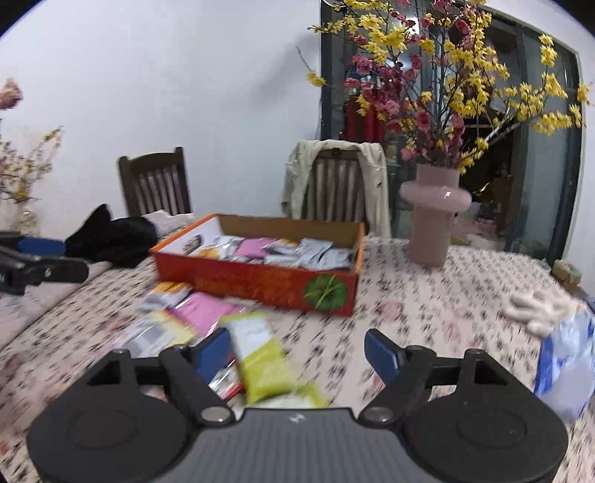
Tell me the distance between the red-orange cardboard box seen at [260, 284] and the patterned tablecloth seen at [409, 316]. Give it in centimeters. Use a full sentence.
The red-orange cardboard box seen at [260, 284] and the patterned tablecloth seen at [409, 316] are 21.1 cm apart.
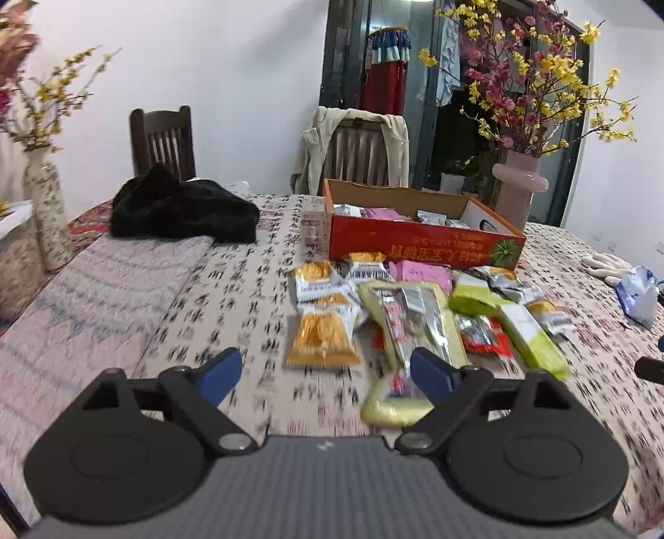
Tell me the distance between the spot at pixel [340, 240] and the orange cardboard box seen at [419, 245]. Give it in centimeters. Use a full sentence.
The spot at pixel [340, 240] and the orange cardboard box seen at [419, 245] are 11.2 cm apart.
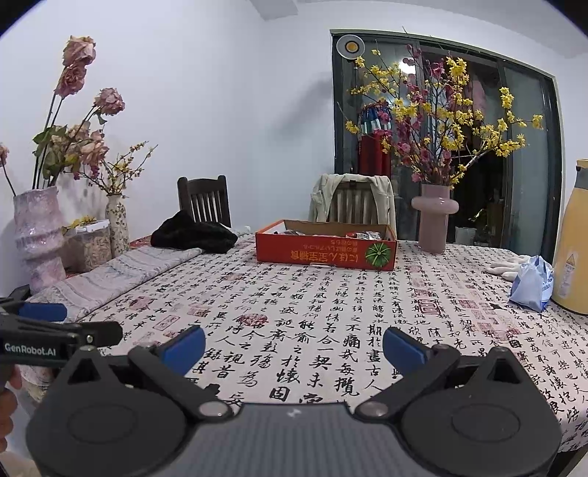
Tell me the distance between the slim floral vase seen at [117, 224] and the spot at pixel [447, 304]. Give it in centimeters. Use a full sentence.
The slim floral vase seen at [117, 224] and the spot at pixel [447, 304] are 82.4 cm apart.
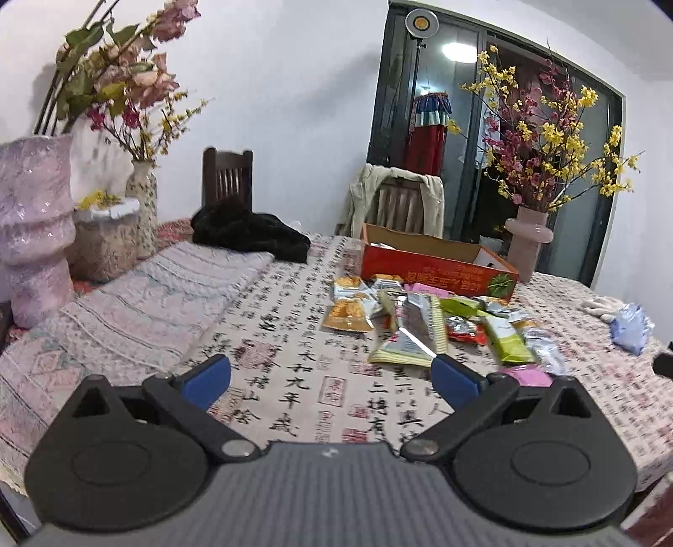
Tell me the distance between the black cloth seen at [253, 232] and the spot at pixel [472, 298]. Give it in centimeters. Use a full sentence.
The black cloth seen at [253, 232] and the spot at pixel [472, 298] are 45.9 cm apart.
